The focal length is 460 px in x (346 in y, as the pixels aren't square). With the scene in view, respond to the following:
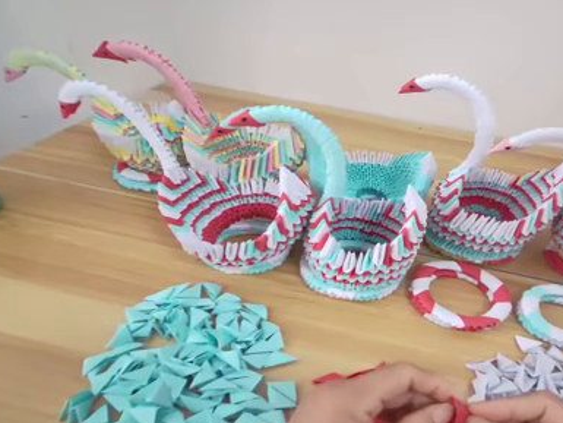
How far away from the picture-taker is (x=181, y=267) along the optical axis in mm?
460

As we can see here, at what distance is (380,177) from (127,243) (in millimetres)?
282

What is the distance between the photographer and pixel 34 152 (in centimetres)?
65.0

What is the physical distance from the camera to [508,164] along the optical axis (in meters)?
0.61

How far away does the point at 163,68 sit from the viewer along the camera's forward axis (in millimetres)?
481

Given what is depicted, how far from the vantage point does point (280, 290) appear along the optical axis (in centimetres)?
43.5

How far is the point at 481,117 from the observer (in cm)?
36.0

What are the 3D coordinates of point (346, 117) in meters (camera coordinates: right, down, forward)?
(0.106, -0.199, 0.720)

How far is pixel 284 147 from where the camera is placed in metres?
0.46

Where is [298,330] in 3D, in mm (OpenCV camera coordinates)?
(17, 134, 398)

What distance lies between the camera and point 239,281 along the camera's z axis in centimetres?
44.5

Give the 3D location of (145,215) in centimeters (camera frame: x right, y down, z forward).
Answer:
(-14.2, 0.5, 53.7)

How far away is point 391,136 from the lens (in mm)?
732

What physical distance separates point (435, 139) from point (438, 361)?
1.666ft
